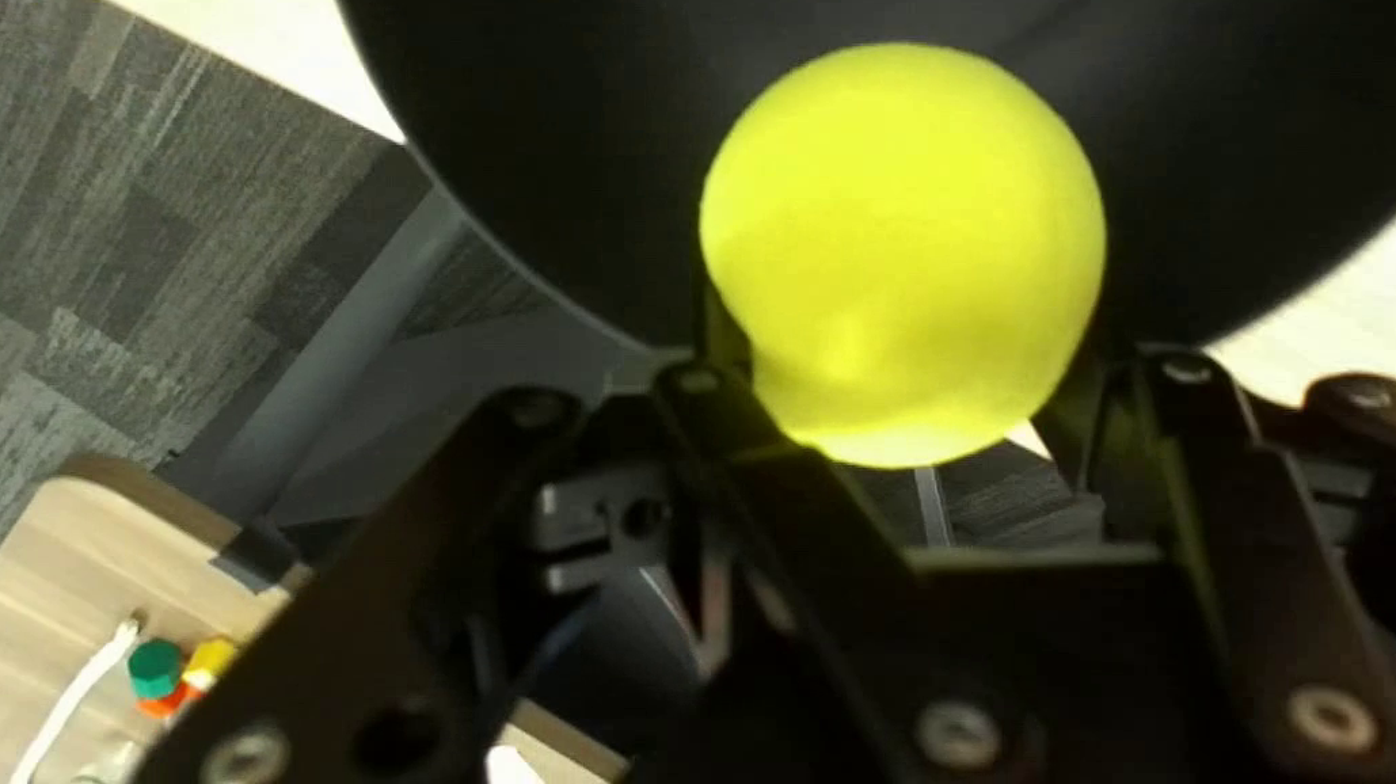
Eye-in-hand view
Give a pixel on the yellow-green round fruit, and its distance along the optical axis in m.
904,216, 0.14 metres
